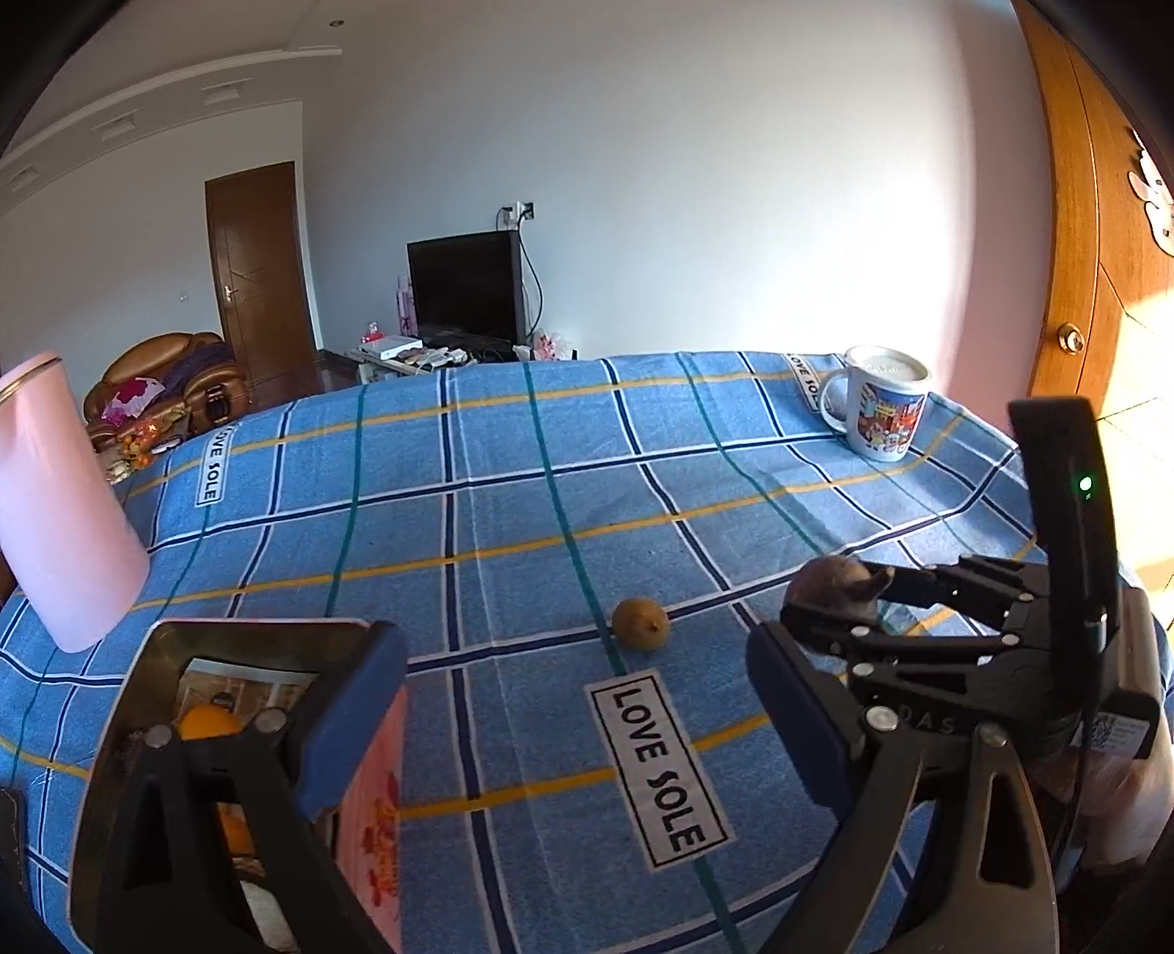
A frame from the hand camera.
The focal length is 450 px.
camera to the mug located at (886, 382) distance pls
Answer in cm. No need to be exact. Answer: 33 centimetres
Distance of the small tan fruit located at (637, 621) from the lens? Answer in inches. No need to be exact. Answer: 8 inches
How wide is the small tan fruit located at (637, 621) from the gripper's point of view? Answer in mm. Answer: 28 millimetres
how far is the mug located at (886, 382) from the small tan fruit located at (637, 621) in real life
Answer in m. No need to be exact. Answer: 0.32 metres
